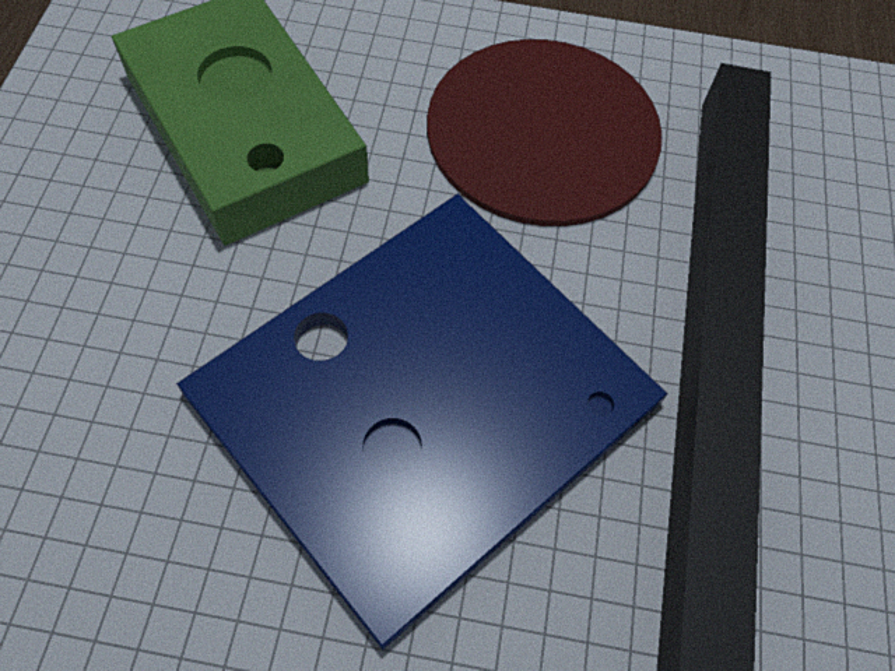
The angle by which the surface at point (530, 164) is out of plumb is 90°.
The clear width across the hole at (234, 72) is 1.1 in.
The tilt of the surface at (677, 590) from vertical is 0°.
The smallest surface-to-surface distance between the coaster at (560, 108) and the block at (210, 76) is 1.1 in.
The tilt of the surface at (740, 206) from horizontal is 0°.
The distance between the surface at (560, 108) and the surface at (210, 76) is 5.5 in.
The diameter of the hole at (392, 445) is 0.7 in.
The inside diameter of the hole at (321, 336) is 0.7 in.
